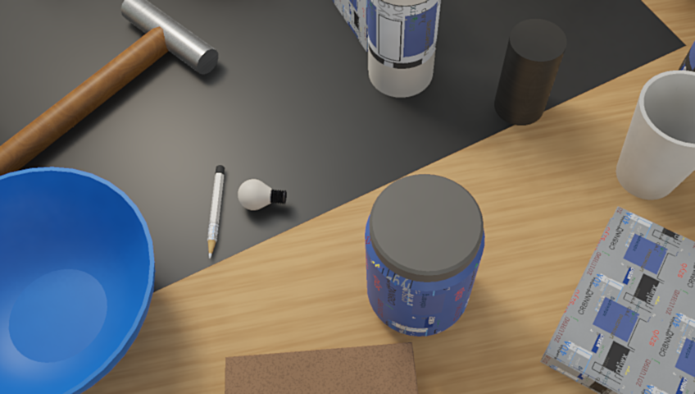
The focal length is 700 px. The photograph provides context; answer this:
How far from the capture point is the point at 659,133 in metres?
0.496

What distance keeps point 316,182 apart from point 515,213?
16.9cm

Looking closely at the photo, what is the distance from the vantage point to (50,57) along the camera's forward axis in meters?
0.678

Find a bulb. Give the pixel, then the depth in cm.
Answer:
[259,194], 56.7 cm

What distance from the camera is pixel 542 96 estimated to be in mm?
584

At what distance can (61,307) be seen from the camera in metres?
0.545

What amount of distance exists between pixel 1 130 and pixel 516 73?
46.1 cm

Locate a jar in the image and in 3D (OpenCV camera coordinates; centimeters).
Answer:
(422, 253), at (4.7, 3.5, 43.3)

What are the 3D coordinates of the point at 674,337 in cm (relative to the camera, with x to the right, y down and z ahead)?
(23.3, 10.0, 49.8)

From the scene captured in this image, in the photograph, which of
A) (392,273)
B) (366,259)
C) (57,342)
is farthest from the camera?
(57,342)

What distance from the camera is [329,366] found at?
49.8 cm

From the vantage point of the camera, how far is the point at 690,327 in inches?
19.71

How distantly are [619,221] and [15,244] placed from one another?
1.566ft

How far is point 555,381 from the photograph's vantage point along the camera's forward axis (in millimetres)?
506

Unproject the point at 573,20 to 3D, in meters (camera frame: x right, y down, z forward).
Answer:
(0.219, -0.170, 0.674)

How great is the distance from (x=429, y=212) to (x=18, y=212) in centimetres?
32.8

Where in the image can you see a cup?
(652, 150)

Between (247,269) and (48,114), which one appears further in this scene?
(48,114)

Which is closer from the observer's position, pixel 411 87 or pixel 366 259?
pixel 366 259

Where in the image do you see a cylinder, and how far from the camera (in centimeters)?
(529, 71), 55.4 centimeters

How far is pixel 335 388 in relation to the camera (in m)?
0.490
